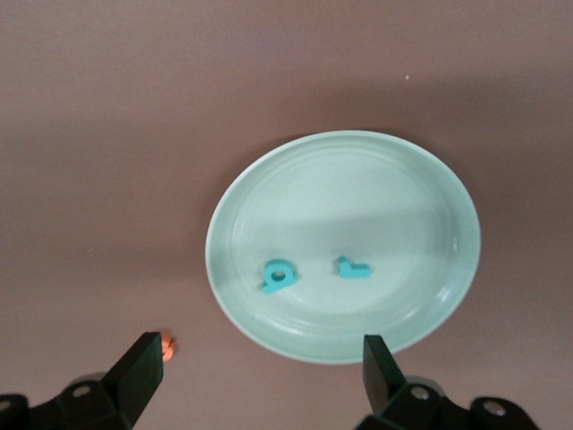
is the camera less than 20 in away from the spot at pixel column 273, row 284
Yes.
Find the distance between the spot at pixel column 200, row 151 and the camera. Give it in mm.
Roughly 247 mm.
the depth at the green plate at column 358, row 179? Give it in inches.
Roughly 9.7 in.
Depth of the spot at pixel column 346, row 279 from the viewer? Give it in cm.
Roughly 28.6 cm.
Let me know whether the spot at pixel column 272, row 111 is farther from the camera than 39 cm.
No.
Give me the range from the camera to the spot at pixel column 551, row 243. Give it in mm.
Roughly 270 mm.
